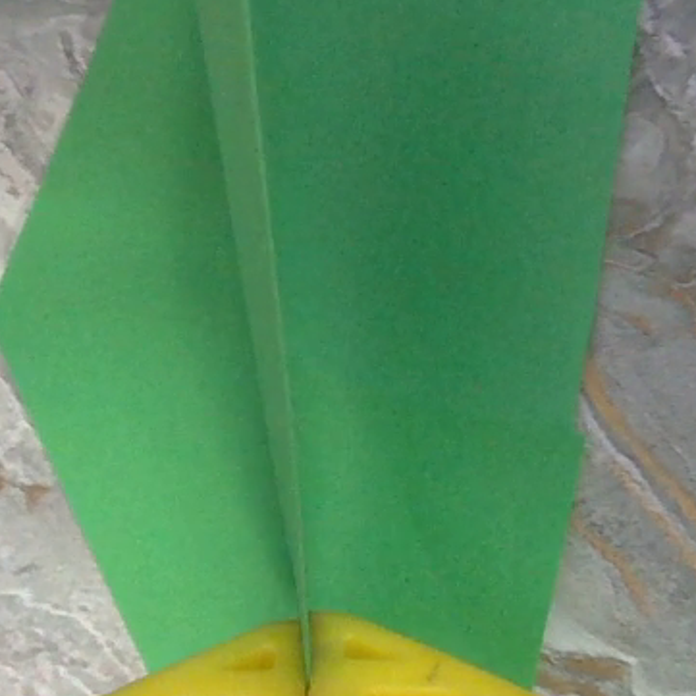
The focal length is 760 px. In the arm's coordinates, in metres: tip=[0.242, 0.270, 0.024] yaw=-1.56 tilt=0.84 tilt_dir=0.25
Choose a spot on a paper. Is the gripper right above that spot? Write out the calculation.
Paper: pixel (324, 284)
Where the gripper would land: (323, 656)
Error right in the picture ~ 0.003 m
Error up in the picture ~ 0.054 m
Picture right, in the arm's axes = (cos(yaw), sin(yaw)) = (cos(-1.56), sin(-1.56)) = (0.011, -1.000)
Picture up, in the arm's axes = (-sin(yaw), cos(yaw)) = (1.000, 0.011)
Move = error right * picture right + error up * picture up = 0.003 * (0.011, -1.000) + 0.054 * (1.000, 0.011) = (0.054, -0.002) m
New position = tip + move = (0.242, 0.270) + (0.054, -0.002) = (0.296, 0.268) m
Length of the move = sqrt(0.054**2 + (-0.002)**2) = 0.054 m
Lined up (within 0.02 m)? 0.054 >= 0.02, so no
